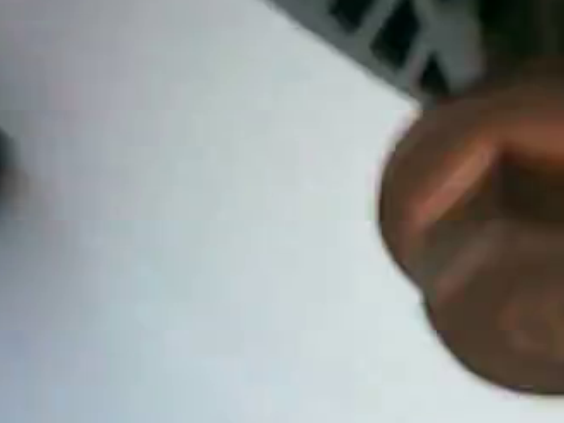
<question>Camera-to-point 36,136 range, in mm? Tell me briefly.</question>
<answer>Close to 191 millimetres.</answer>
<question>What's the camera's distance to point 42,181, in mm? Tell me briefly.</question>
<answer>Roughly 193 millimetres.</answer>
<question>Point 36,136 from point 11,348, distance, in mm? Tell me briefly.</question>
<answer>They're about 54 millimetres apart.</answer>
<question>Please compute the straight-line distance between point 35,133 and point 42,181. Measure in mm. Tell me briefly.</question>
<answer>Somewhere around 11 millimetres.</answer>
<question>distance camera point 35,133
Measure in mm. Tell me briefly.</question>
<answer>Roughly 190 millimetres.</answer>
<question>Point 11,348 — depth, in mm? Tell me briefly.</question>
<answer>Depth: 201 millimetres.</answer>
